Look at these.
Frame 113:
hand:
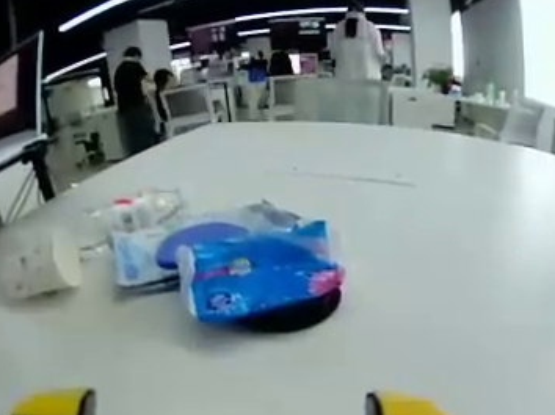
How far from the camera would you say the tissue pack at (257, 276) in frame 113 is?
about 26.9 cm
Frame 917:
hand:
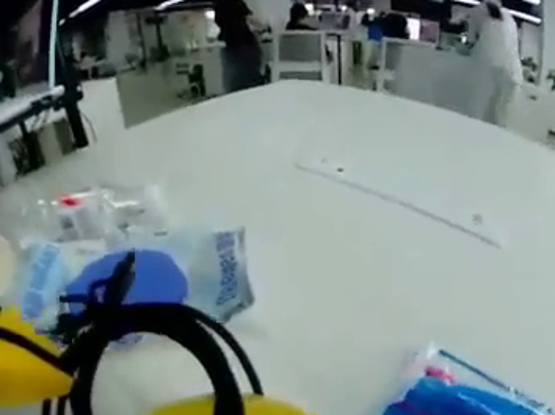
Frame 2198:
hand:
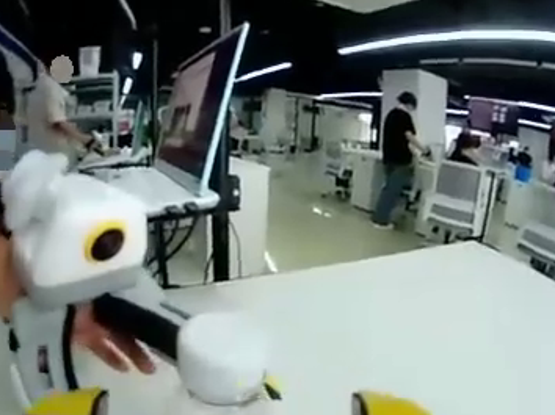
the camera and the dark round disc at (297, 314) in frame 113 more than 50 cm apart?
no
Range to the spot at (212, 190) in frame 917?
about 41.1 cm
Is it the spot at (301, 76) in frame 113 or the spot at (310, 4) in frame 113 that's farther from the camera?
the spot at (310, 4) in frame 113
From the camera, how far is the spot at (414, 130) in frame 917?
about 62.1 cm
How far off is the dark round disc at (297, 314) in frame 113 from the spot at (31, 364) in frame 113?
about 24.2 cm
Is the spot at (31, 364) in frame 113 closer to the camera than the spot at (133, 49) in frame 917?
yes
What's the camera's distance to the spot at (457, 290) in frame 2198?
about 53.5 cm
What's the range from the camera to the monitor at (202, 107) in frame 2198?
about 46.5 cm
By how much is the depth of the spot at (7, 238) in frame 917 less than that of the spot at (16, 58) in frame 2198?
252.1 cm
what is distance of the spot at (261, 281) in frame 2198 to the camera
about 52.8 cm
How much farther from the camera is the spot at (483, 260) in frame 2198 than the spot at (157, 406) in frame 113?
51.2 cm
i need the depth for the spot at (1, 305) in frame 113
about 27.8 cm
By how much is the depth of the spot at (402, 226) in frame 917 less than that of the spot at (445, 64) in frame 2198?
464.6 cm
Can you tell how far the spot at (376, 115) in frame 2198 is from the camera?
about 570.3 cm
